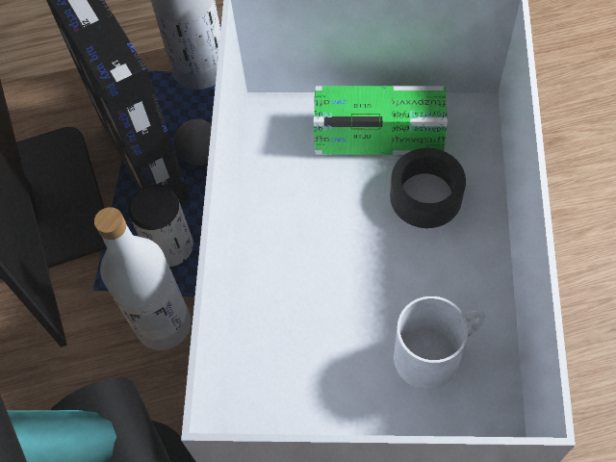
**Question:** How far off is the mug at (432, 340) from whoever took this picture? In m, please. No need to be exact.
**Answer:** 1.2

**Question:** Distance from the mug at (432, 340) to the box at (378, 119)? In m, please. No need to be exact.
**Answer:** 0.3

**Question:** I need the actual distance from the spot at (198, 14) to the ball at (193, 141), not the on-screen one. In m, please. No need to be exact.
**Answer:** 0.2

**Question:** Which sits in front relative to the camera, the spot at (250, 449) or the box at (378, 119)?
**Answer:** spot at (250, 449)

